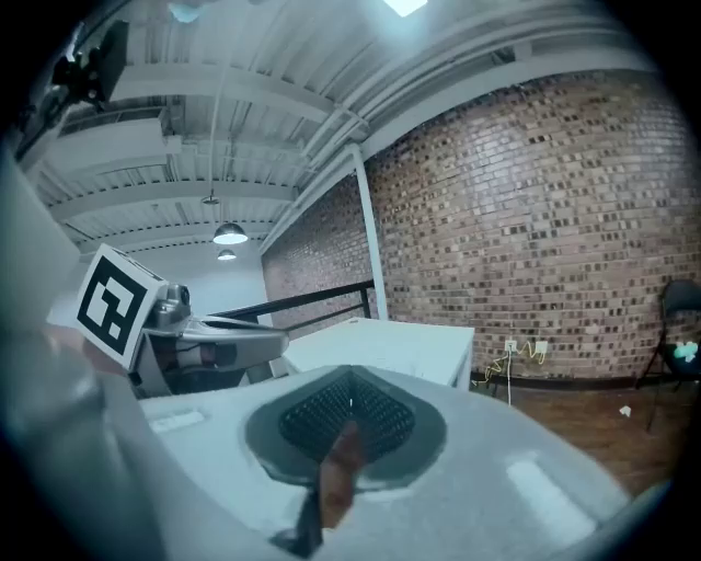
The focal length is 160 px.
<question>Relative to the camera, is the spot at pixel (x=278, y=245) farther off than the table at (x=393, y=345)? (Y/N)</question>
<answer>Y</answer>
<question>Does the spot at pixel (x=491, y=278) sit beyond the 6 ft mark from the camera? (Y/N)</question>
<answer>N</answer>
<question>Is the spot at pixel (x=421, y=144) nearer to the camera than the spot at pixel (x=260, y=224), or the other way round?</question>
<answer>spot at pixel (x=421, y=144)</answer>
<question>Straight-line distance, the spot at pixel (x=398, y=258) to the table at (x=393, y=345), in feet?</question>
<answer>3.5</answer>
<question>How far does the camera sit from the spot at pixel (x=398, y=258), in feet?</question>
<answer>5.2</answer>
